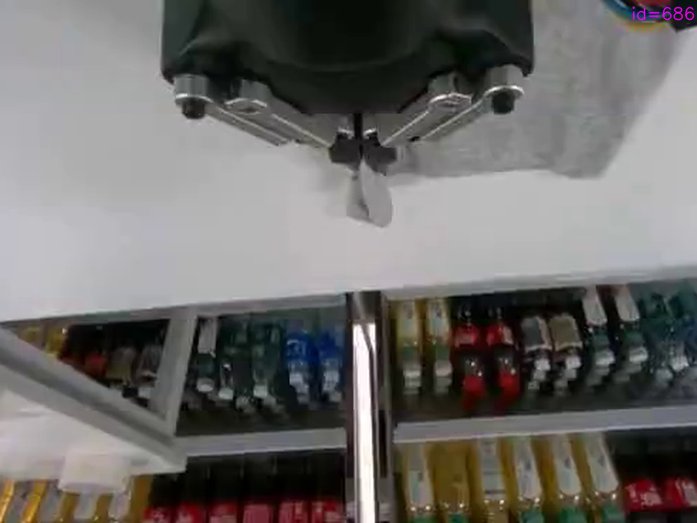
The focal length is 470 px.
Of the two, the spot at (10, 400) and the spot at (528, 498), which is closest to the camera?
spot at (10, 400)

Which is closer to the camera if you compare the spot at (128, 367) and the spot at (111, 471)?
spot at (111, 471)

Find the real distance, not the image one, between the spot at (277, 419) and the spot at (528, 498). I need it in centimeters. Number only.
54.2

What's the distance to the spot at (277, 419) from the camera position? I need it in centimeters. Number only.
106.8

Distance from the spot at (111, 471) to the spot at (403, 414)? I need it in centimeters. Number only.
57.5

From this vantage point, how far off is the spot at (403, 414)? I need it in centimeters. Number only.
104.5

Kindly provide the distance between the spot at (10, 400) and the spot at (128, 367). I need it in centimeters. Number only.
59.3

